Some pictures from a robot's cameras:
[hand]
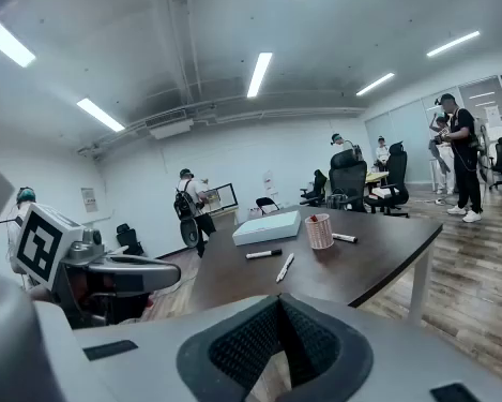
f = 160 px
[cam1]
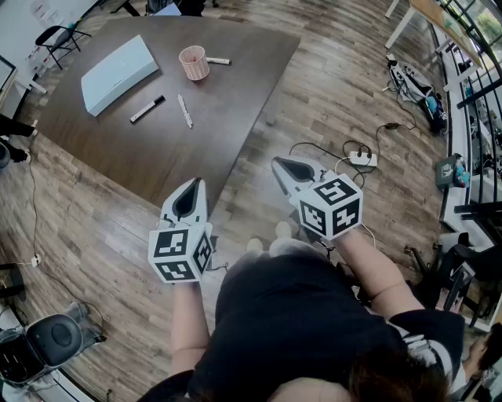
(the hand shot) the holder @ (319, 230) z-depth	0.48 metres
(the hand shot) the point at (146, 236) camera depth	3.82 metres
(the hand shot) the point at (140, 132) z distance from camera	3.66 metres
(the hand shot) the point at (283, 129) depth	4.36 metres
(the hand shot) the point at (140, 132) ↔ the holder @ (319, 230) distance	4.76 metres
